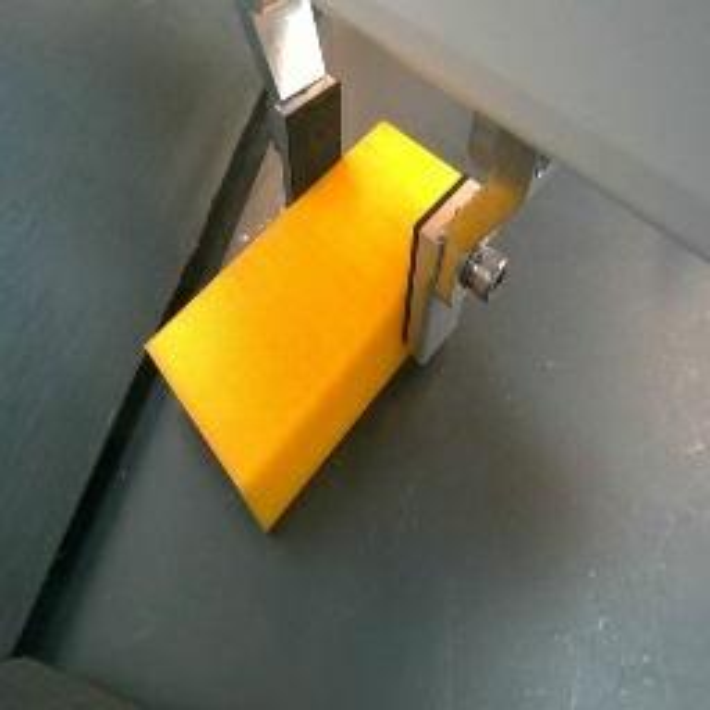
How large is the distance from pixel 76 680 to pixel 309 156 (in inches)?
5.34

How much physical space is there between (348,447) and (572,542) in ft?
0.22

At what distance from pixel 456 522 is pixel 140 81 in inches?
6.40

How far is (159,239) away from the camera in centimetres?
15.5

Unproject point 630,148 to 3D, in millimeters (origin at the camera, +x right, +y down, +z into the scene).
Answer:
(38, -21, 58)

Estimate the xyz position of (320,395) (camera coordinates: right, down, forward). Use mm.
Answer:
(-8, 9, 126)

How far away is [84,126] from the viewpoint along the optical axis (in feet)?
0.48

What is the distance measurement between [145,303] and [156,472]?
43 mm

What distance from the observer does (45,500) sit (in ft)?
0.39

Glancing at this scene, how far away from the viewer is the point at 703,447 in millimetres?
126

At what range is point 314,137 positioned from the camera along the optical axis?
153 millimetres

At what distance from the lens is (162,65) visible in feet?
0.56

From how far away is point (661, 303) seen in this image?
0.15m

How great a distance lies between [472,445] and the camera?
13.2cm

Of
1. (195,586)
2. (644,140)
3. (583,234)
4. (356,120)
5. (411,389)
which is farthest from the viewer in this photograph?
(356,120)

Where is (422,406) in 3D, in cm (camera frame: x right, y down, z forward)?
(2.4, 1.2, 13.9)

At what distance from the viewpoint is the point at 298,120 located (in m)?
0.14

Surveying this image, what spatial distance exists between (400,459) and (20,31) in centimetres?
16.0

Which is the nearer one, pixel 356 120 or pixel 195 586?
pixel 195 586

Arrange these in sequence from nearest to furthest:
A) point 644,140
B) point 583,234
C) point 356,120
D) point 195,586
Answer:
point 644,140
point 195,586
point 583,234
point 356,120

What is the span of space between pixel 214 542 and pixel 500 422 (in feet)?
0.30

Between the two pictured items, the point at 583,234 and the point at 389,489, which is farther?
the point at 583,234
